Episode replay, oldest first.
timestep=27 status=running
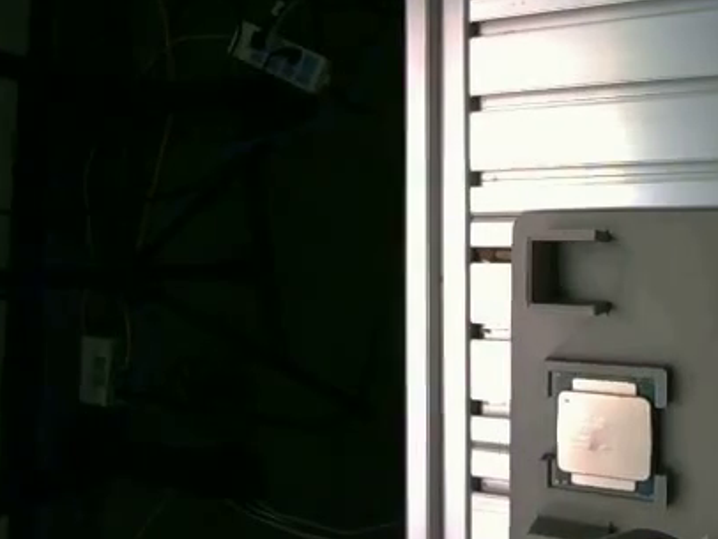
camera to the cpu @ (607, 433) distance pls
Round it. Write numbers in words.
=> twelve inches
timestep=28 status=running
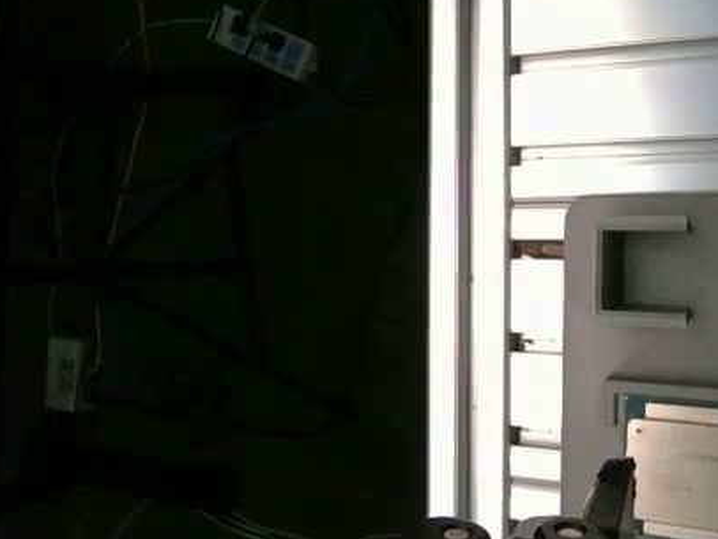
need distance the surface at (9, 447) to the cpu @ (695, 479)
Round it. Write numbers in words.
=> sixty-three inches
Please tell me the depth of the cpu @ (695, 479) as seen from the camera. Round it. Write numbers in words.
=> nine inches
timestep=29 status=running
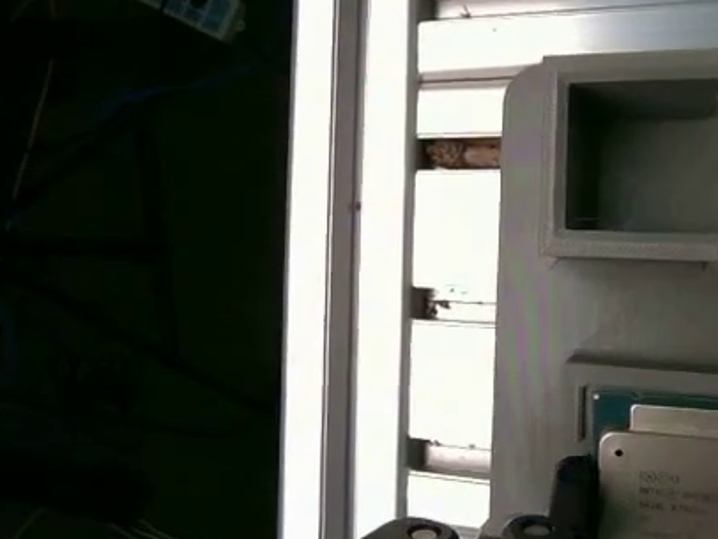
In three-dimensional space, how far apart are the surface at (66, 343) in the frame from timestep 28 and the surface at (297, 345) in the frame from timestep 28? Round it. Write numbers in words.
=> twenty-two inches
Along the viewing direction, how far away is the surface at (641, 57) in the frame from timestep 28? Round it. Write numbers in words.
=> ten inches
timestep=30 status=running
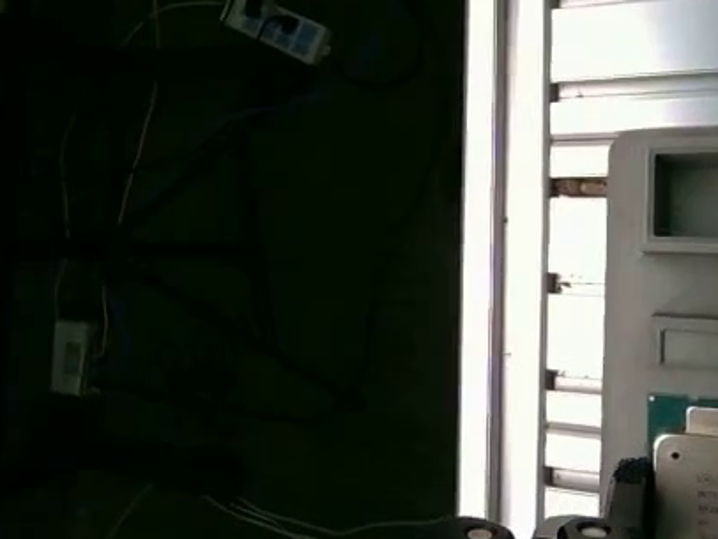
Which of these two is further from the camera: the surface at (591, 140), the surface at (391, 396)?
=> the surface at (391, 396)
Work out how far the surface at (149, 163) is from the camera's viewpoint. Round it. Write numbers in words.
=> fifty-five inches
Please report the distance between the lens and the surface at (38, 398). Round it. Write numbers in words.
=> sixty inches
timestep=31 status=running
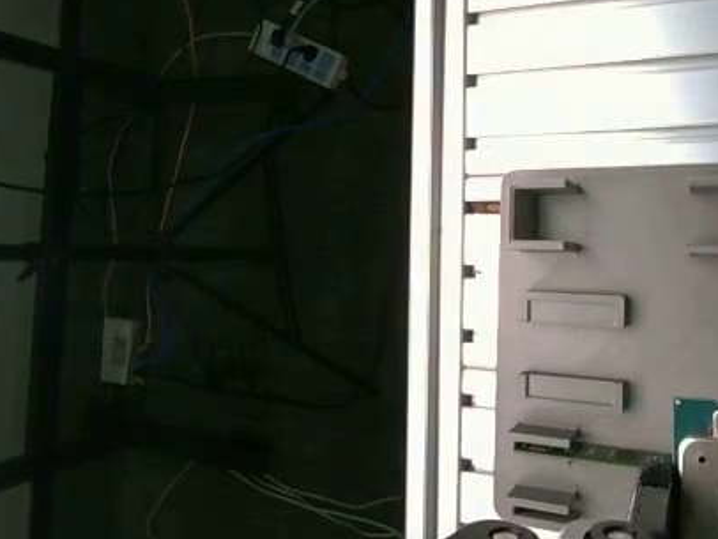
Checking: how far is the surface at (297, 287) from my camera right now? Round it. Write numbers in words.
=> fifty-four inches
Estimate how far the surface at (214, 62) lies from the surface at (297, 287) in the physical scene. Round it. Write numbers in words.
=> twenty inches
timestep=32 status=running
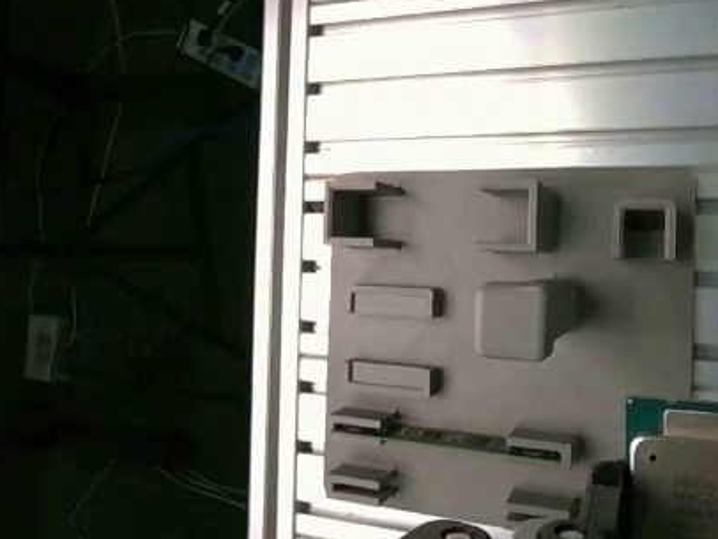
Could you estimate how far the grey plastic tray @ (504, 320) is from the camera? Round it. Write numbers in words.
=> nine inches
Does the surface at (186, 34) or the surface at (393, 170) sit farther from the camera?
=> the surface at (186, 34)
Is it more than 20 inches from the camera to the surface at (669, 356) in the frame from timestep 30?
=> no
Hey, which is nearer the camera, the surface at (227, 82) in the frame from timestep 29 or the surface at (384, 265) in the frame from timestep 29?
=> the surface at (384, 265) in the frame from timestep 29
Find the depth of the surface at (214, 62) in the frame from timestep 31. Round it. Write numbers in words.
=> fifty-eight inches
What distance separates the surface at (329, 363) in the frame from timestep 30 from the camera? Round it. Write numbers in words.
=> forty-seven inches
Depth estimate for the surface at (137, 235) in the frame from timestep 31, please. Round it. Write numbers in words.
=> sixty-two inches
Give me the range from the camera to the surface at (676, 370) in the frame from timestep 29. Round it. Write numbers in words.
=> six inches
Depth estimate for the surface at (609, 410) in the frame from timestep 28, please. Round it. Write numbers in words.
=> ten inches
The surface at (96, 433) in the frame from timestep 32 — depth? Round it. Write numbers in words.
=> sixty-three inches
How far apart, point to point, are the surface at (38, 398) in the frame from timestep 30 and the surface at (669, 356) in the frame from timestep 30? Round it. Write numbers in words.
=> fifty-nine inches
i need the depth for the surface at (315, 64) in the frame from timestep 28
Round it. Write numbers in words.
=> forty-eight inches
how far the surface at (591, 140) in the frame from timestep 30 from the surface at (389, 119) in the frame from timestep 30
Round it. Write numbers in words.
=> thirty-six inches
